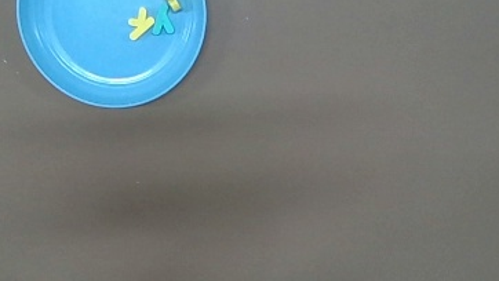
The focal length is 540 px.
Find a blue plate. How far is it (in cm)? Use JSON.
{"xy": [73, 32], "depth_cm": 58.1}
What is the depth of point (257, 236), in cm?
65.9
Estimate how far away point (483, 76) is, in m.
0.616
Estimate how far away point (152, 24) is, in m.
0.579
